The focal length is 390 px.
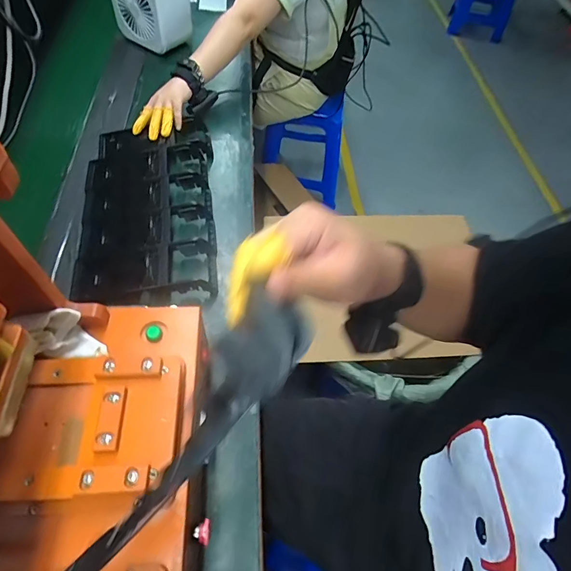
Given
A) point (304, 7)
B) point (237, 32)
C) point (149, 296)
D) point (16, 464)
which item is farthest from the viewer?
point (304, 7)

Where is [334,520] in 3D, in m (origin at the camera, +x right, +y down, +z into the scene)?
(0.062, 0.295, 0.485)

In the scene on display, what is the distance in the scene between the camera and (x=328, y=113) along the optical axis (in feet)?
5.069

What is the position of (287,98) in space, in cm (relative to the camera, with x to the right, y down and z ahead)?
(0.8, -69.9, 143.9)

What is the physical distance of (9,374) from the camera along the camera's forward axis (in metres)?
0.243

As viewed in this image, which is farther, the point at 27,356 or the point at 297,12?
the point at 297,12

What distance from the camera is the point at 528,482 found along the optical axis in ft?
0.845

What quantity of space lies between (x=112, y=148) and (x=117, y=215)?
0.185 metres

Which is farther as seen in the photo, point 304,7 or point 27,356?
point 304,7

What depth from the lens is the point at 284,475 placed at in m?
0.502

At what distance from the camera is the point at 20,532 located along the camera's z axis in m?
0.345

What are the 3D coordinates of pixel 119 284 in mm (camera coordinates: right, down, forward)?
(-251, -1, 584)

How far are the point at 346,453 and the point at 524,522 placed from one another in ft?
0.892

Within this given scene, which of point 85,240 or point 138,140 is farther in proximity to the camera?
point 138,140

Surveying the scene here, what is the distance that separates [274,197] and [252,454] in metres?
1.129

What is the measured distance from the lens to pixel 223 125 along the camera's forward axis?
86.1cm

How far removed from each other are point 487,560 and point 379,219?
0.878m

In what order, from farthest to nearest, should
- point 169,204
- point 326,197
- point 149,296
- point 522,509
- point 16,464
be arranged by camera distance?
point 326,197, point 169,204, point 149,296, point 16,464, point 522,509

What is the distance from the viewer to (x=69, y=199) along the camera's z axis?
68.7cm

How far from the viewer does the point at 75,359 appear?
1.252 feet

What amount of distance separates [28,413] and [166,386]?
0.123 m

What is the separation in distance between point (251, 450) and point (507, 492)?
11.36 inches

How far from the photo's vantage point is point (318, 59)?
128.2 cm
